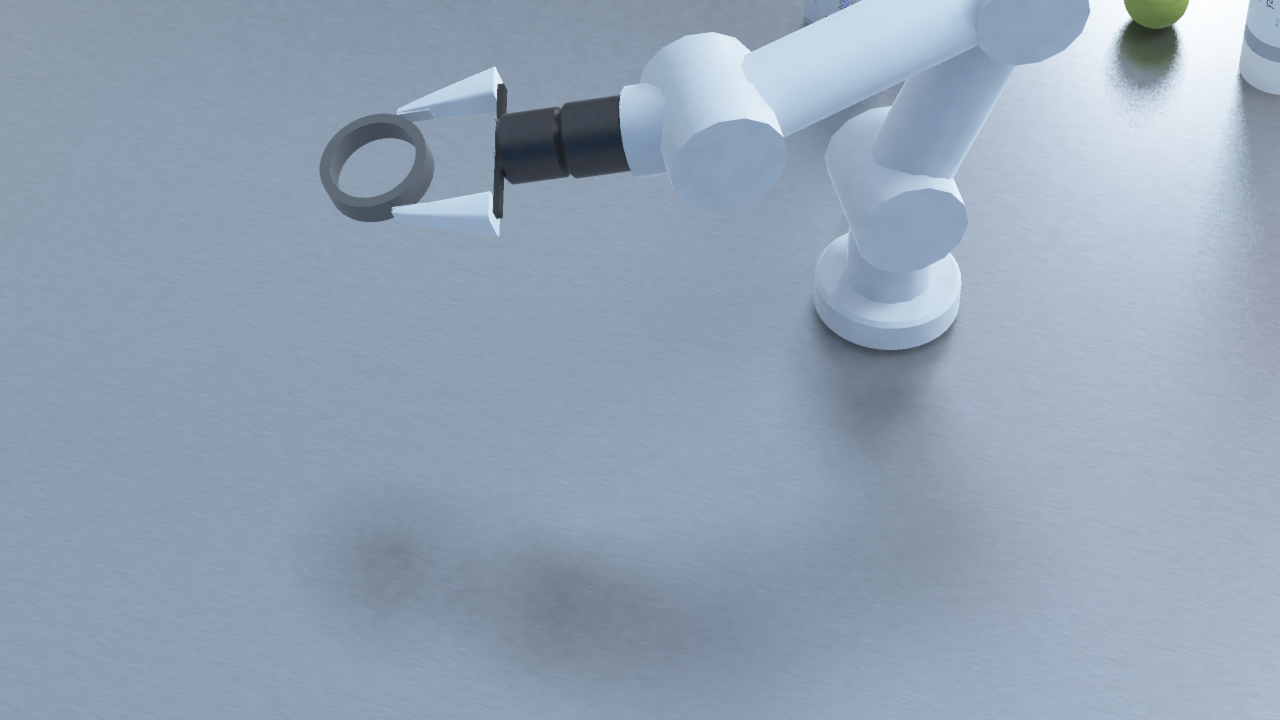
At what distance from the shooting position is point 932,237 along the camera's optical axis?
3.838 metres

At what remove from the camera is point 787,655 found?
3665 millimetres

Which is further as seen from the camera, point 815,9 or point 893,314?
point 815,9

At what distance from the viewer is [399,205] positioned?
3675 millimetres

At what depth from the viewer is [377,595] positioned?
3.701 m

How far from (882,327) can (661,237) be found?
0.244m

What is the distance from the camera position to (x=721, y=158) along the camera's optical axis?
11.789ft

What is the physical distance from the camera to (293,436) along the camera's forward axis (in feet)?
12.560

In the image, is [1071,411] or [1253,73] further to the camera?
[1253,73]

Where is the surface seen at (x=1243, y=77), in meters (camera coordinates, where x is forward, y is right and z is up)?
(4.185, 0.576, 0.270)

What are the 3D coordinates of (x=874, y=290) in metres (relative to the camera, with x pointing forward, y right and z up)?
(3.902, 0.209, 0.062)

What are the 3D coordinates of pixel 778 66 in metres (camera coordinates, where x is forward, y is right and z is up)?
(3.619, 0.114, 0.242)

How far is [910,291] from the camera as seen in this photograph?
12.812ft

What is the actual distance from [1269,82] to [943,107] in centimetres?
52.7

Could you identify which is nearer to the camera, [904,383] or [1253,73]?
[904,383]

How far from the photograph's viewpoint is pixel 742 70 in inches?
142.49

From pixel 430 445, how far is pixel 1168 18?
2.896 ft

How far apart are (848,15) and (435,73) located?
24.86 inches

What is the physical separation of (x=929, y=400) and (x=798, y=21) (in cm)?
51.6

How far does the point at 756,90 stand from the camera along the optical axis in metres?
3.608

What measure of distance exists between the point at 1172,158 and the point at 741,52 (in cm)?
62.5
